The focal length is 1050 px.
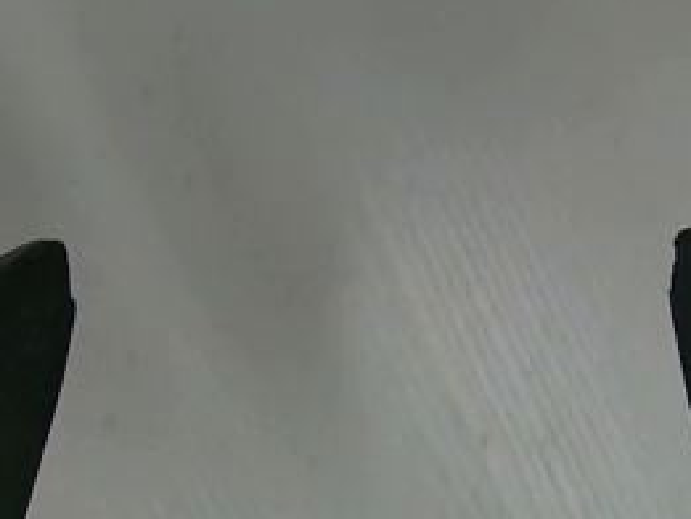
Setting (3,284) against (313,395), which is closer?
(3,284)

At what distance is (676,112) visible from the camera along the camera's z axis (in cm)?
31.9

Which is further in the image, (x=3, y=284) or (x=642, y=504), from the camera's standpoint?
(x=642, y=504)

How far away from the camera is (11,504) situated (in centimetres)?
13.3

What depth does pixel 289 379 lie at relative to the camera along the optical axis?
1.016 feet

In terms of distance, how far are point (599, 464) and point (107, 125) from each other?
176mm

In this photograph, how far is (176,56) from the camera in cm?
30.4

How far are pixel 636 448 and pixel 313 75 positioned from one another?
0.487ft

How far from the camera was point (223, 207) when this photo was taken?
30.7cm

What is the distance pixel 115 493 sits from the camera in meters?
0.306

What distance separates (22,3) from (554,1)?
15.8 centimetres

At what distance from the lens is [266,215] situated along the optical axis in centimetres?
30.8

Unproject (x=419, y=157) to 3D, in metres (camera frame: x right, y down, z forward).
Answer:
(0.022, -0.031, 0.311)

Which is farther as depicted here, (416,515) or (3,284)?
(416,515)

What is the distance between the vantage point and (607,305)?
0.318 m

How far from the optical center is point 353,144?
1.015 ft

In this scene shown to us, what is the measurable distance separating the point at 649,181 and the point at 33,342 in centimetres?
22.7

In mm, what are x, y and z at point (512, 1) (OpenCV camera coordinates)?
(51, -79, 313)

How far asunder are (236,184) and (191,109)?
2.5 cm

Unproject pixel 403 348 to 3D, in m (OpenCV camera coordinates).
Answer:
(0.017, 0.025, 0.313)

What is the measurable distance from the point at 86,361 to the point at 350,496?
0.085m
